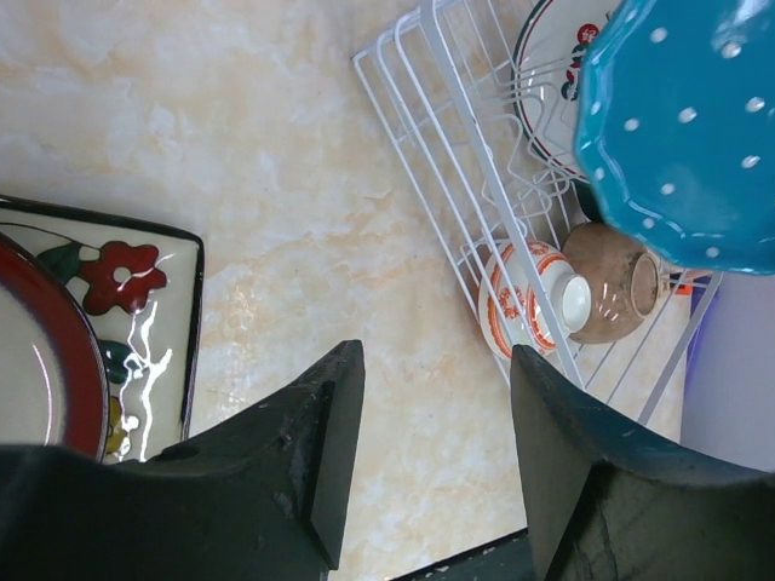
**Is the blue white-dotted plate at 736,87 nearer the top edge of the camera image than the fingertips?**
yes

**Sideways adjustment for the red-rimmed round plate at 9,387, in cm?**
19.3 cm left

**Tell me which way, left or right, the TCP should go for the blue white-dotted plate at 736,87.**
right

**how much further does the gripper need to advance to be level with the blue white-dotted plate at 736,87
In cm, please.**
18.0 cm

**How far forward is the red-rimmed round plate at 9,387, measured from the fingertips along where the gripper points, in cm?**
3.6 cm

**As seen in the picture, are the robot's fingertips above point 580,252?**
no

